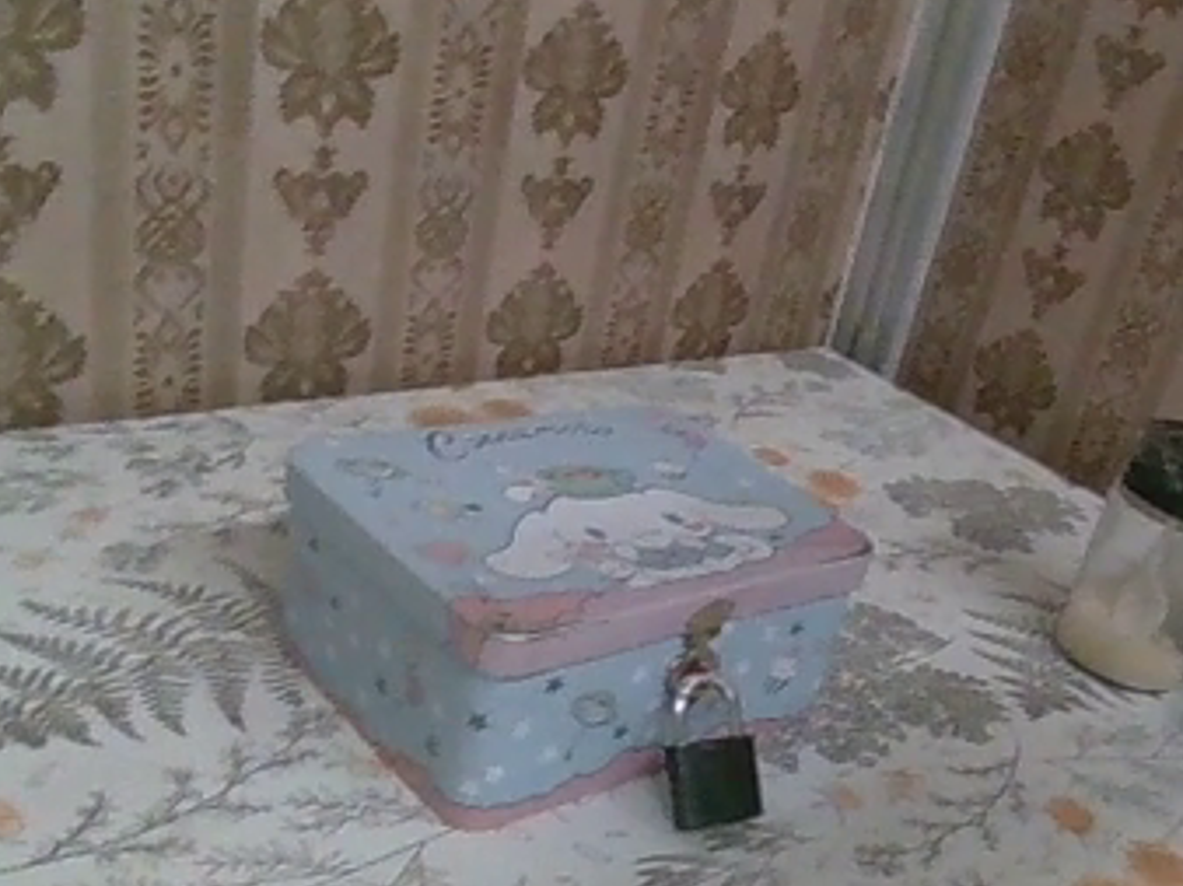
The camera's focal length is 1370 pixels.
Suppose the fingers open to 10 centimetres. Is the light blue tin @ [575, 600] narrow enough to slip between them?
=> no
Hey, how would you shift the padlock @ [712, 758] so it ends up where the light blue tin @ [575, 600] is? Use the camera's left/right, up/down and forward/back. In centimetres, please. A rough figure will do. Use signs: + is right and down and forward.
=> -4, -5, -4
